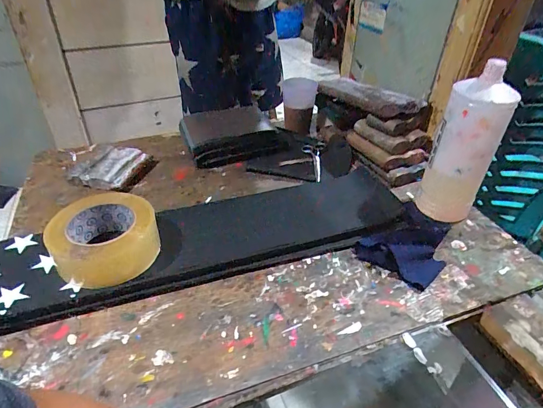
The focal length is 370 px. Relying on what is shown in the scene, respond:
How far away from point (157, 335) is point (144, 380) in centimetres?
5.3

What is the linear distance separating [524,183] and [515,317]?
0.51m

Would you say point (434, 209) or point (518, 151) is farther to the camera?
point (518, 151)

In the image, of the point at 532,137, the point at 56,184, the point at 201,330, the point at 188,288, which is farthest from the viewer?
the point at 532,137

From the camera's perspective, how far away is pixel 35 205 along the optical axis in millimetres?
574

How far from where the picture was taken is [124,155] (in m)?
0.65

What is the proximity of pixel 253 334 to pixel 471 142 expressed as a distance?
1.254 feet

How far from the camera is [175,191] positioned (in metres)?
0.64

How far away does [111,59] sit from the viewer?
1057 mm

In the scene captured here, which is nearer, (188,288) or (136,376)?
(136,376)

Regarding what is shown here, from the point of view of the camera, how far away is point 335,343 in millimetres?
416

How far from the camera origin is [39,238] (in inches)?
18.78

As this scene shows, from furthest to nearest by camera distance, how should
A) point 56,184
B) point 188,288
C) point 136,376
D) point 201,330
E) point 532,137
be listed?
point 532,137
point 56,184
point 188,288
point 201,330
point 136,376

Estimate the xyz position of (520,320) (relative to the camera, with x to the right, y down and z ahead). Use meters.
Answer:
(0.308, 0.144, 0.452)

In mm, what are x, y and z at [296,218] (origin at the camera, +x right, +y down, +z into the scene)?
(44, 24, 640)

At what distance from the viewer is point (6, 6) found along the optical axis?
2.924 feet

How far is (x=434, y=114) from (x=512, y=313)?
1.186ft

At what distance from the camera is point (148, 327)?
42.4cm

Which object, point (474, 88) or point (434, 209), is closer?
point (474, 88)

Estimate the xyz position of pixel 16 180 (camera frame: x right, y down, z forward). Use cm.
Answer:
(-92.0, -8.5, 132.2)

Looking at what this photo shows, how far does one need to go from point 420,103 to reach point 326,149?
18.7 centimetres

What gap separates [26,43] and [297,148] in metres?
0.80

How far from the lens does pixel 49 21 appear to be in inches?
38.41
